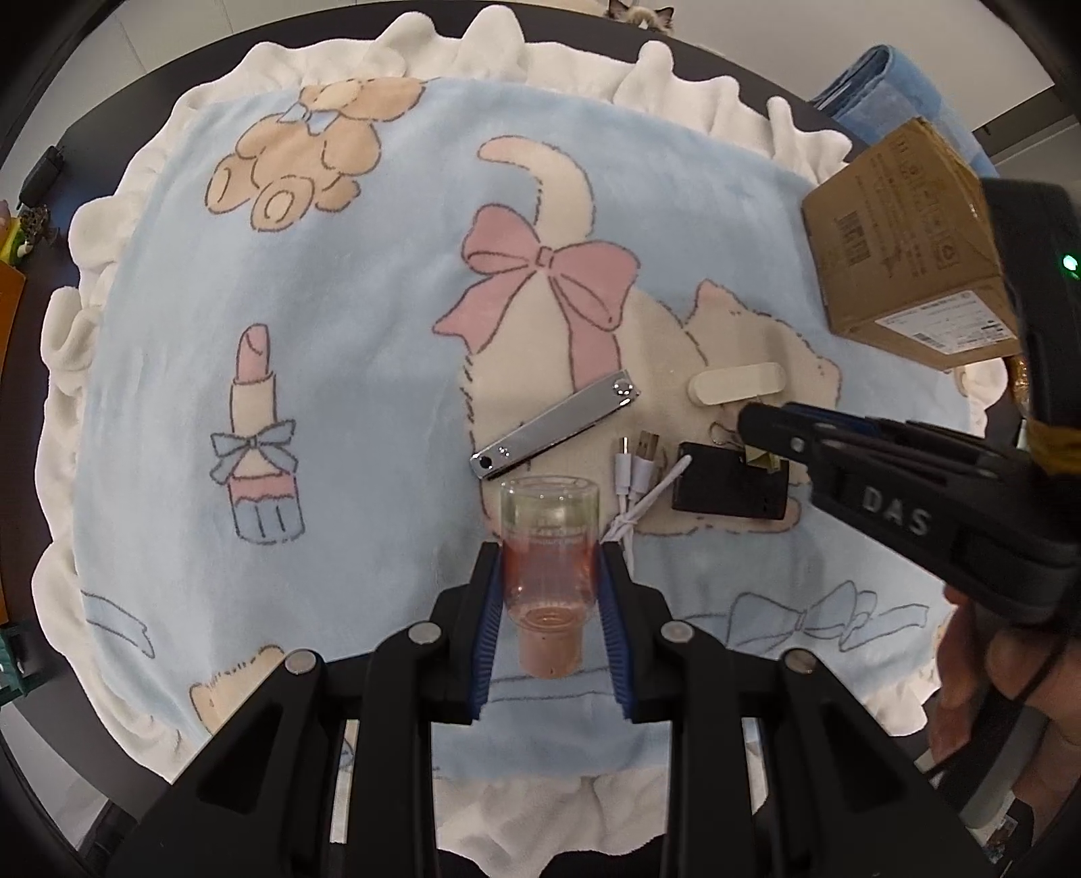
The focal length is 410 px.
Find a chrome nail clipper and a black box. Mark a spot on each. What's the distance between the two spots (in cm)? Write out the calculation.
Chrome nail clipper: pixel (555, 425), depth ≈ 17.7 cm
Black box: pixel (732, 479), depth ≈ 18.9 cm
Difference in the image plane ≈ 9.1 cm
Depth difference = 18.9 - 17.7 = 1.2 cm
Total distance = sqrt(difference in the image plane^2 + depth difference^2) = sqrt(9.1^2 + 1.2^2) = 9.2 cm
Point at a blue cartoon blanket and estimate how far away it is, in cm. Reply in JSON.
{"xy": [352, 377], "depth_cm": 16.3}
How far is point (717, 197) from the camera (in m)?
0.209
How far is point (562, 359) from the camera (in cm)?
18.4
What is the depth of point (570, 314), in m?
0.186
